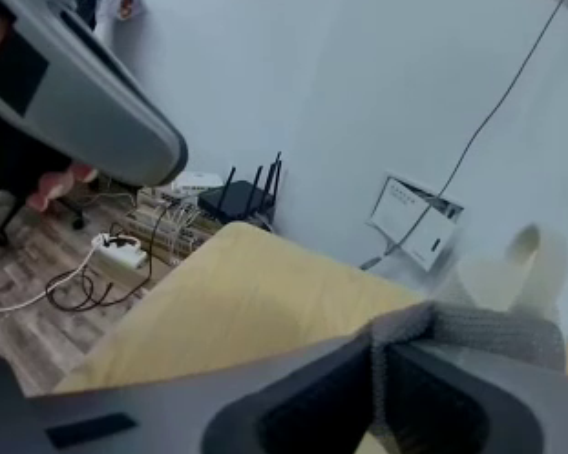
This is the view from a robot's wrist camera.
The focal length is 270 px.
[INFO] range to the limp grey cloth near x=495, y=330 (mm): 83
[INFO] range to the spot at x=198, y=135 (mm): 1187
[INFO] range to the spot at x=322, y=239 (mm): 1080
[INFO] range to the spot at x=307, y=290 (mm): 316
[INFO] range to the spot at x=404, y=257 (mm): 937
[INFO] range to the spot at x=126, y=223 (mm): 1095
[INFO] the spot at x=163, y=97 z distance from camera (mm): 1192
